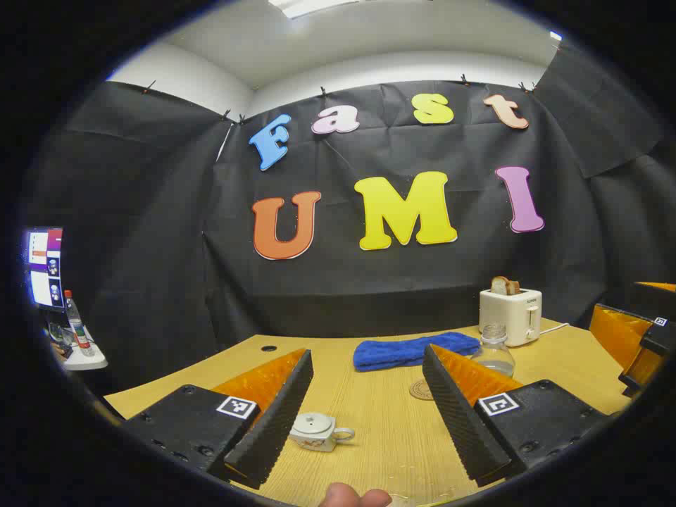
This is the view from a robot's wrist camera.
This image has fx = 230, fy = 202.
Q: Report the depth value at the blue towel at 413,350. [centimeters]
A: Estimated at 47.1 cm.
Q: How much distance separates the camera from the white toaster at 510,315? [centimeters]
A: 39.1 cm, roughly.
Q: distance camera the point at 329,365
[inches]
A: The depth is 20.1 in.
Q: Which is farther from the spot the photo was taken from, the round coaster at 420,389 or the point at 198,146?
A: The point at 198,146 sits farther back.
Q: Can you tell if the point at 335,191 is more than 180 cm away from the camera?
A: no
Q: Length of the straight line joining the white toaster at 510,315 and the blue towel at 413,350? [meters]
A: The distance is about 0.256 m.
